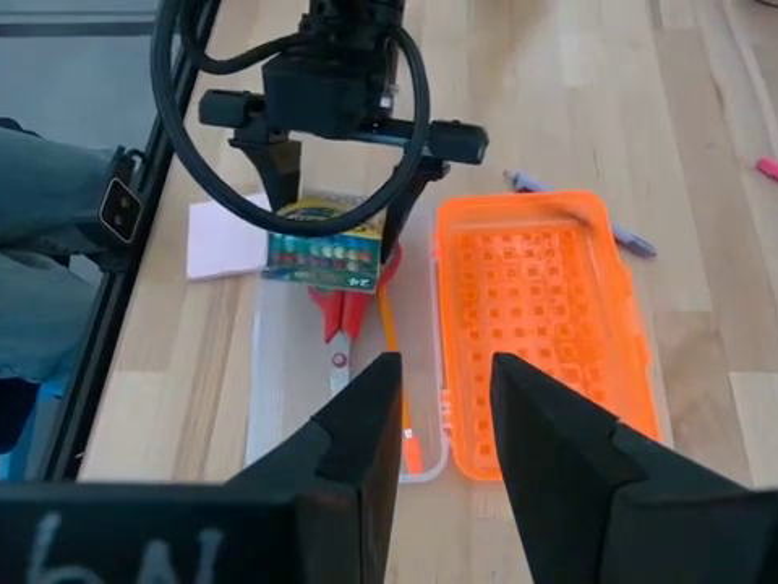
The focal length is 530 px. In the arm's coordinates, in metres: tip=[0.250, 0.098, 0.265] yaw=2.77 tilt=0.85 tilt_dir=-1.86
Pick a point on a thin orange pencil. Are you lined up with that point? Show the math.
Thin orange pencil: pixel (388, 325)
Going straight down, the gripper lands at: (451, 510)
Offset right in the picture ≈ -0.043 m
Offset up in the picture ≈ 0.135 m
Picture right, in the arm's axes = (cos(yaw), sin(yaw)) = (cos(2.77), sin(2.77)) = (-0.932, 0.363)
Picture up, in the arm's axes = (-sin(yaw), cos(yaw)) = (-0.363, -0.932)
Move = offset right × picture right + offset up × picture up = -0.043 × (-0.932, 0.363) + 0.135 × (-0.363, -0.932) = (-0.009, -0.141) m
Target = tip + move = (0.250, 0.098) + (-0.009, -0.141) = (0.241, -0.043) m
Distance to move = √((-0.009)² + (-0.141)²) = 0.141 m
Lined up (within 0.02 m)? 0.141 ≥ 0.02, so no
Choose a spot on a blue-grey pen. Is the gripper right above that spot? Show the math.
Blue-grey pen: pixel (618, 237)
Going straight down, the gripper lands at: (451, 510)
Offset right in the picture ≈ 0.148 m
Offset up in the picture ≈ 0.208 m
Picture right, in the arm's axes = (cos(yaw), sin(yaw)) = (cos(2.77), sin(2.77)) = (-0.932, 0.363)
Picture up, in the arm's axes = (-sin(yaw), cos(yaw)) = (-0.363, -0.932)
Move = offset right × picture right + offset up × picture up = 0.148 × (-0.932, 0.363) + 0.208 × (-0.363, -0.932) = (-0.213, -0.140) m
Target = tip + move = (0.250, 0.098) + (-0.213, -0.140) = (0.037, -0.042) m
Distance to move = √((-0.213)² + (-0.140)²) = 0.255 m
Lined up (within 0.02 m)? 0.255 ≥ 0.02, so no
